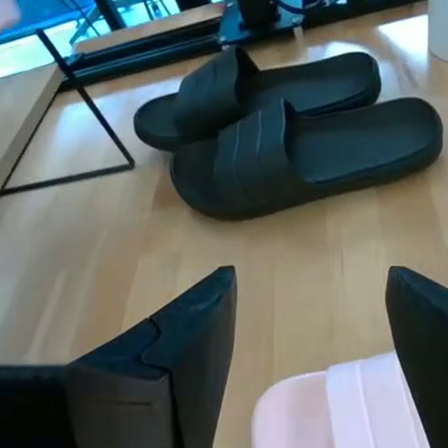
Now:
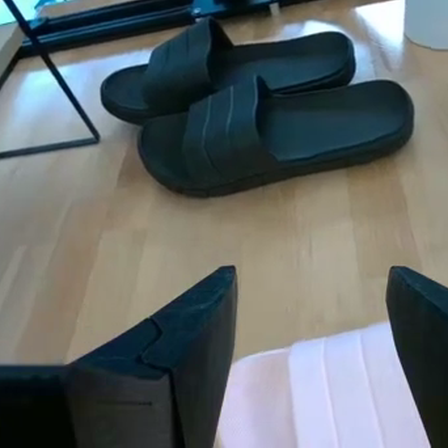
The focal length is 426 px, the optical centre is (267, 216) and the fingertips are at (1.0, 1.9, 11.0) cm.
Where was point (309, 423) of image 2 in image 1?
[350, 447]
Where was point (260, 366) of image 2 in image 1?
[298, 388]
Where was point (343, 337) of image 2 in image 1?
[381, 358]
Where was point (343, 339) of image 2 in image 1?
[381, 361]
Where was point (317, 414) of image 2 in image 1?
[358, 438]
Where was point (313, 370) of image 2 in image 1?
[351, 392]
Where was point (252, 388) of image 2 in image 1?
[292, 411]
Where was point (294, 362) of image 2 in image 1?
[331, 384]
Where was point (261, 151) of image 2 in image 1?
[290, 173]
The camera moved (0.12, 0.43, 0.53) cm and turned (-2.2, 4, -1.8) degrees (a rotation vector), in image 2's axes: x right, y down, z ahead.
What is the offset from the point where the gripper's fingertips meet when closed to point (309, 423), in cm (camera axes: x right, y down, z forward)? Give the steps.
Same point in image 1: (350, 447)
Lens distortion: small
With the camera's turn undone = (350, 447) rotated by (2.2, -4, 1.8) degrees = (311, 426)
Parallax in y = 426 - 423 = 3 px, too small to triangulate
Estimated depth ≈ 22.5 cm
Right of the camera = (x - centre x) × depth / focal length = (309 - 267) × 22.5 / 426 = 2.2 cm
Down from the camera = (y - centre y) × depth / focal length = (423 - 216) × 22.5 / 426 = 10.9 cm
Offset = (right, down, depth) - fingertips = (2.2, 10.9, 22.5) - (1.0, 1.9, 11.0) = (1.2, 9.0, 11.5) cm
Is that point where the fingertips would close? no
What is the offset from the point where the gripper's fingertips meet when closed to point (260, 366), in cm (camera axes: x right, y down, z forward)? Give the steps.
Same point in image 1: (298, 388)
Lens distortion: small
With the camera's turn undone = (298, 388) rotated by (2.2, -4, 1.8) degrees = (263, 369)
Parallax in x = 263 - 260 = 3 px, too small to triangulate
Estimated depth ≈ 27.5 cm
Right of the camera = (x - centre x) × depth / focal length = (260 - 267) × 27.5 / 426 = -0.5 cm
Down from the camera = (y - centre y) × depth / focal length = (366 - 216) × 27.5 / 426 = 9.7 cm
Offset = (right, down, depth) - fingertips = (-0.5, 9.7, 27.5) - (1.0, 1.9, 11.0) = (-1.5, 7.8, 16.5) cm
Is that point where the fingertips would close? no
